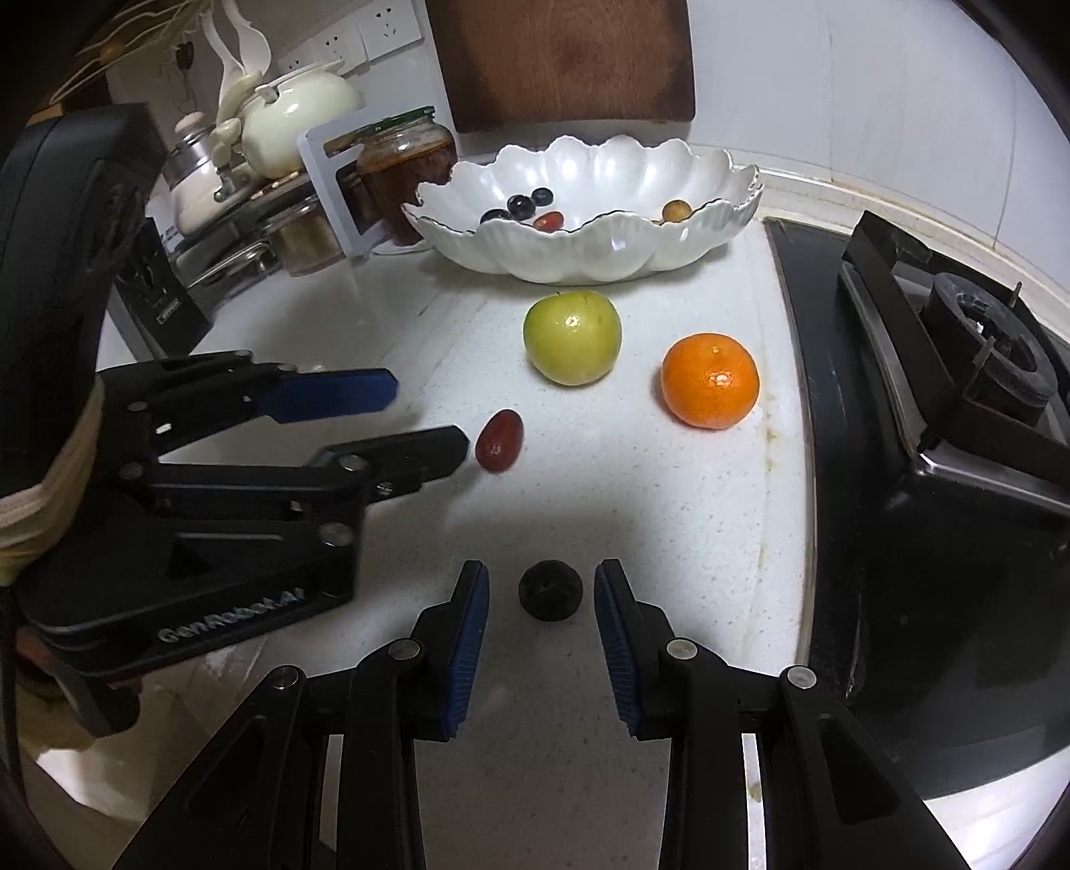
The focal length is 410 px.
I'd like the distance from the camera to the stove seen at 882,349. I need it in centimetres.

17.4

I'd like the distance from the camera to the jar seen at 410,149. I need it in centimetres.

29.1

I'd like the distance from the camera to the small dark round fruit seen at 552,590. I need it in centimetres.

13.5

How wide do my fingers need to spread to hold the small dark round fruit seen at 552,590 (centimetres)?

2.3

